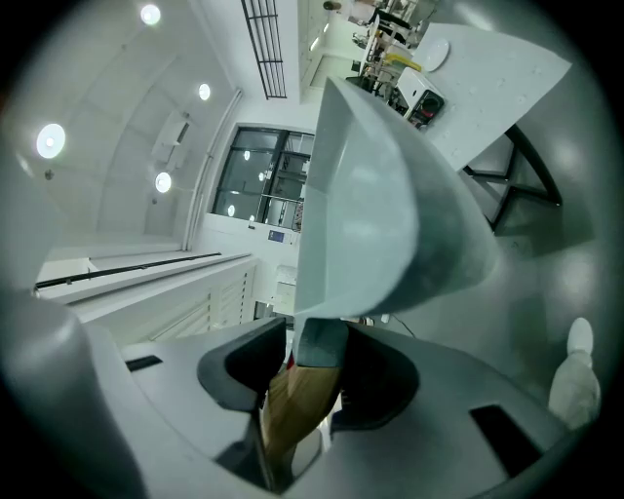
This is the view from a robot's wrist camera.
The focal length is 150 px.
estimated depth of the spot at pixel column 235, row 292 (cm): 369.3
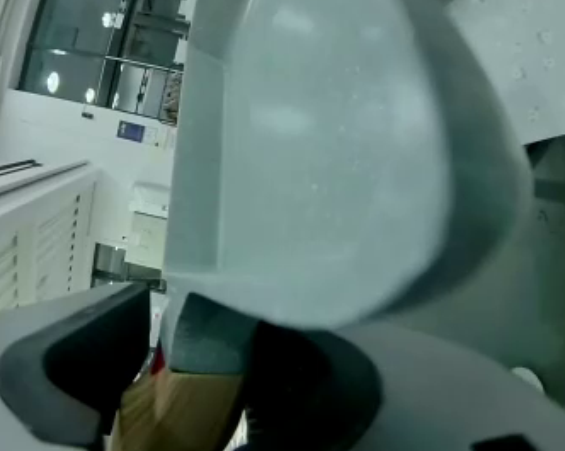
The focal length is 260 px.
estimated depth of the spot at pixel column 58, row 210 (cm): 269.4
